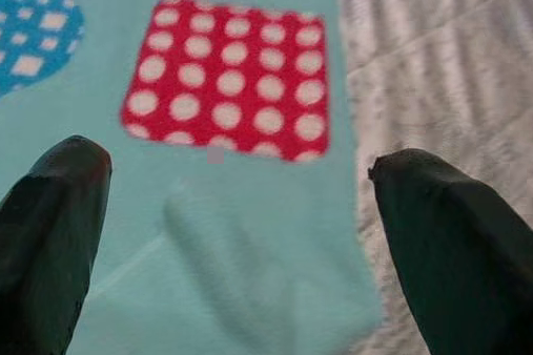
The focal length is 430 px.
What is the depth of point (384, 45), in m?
0.340
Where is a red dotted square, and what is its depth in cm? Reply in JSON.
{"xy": [231, 76], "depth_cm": 30.1}
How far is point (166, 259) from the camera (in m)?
0.216
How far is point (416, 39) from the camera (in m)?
0.349
